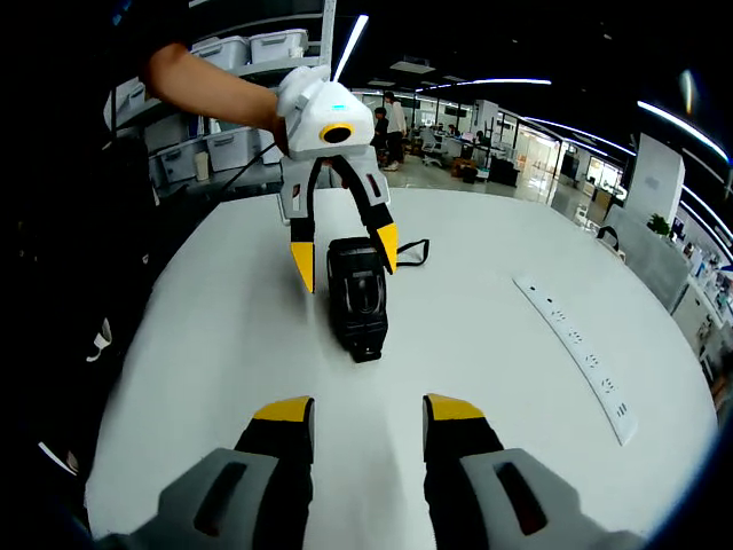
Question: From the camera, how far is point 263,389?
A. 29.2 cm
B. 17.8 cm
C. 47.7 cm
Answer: B.

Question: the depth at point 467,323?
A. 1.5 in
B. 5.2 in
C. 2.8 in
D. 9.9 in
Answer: D.

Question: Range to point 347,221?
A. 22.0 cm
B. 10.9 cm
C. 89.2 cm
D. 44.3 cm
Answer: D.

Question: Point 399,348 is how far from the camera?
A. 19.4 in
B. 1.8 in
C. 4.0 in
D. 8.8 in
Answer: D.

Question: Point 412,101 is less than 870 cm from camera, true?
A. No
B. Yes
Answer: B.

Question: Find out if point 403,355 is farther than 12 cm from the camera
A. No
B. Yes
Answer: B.

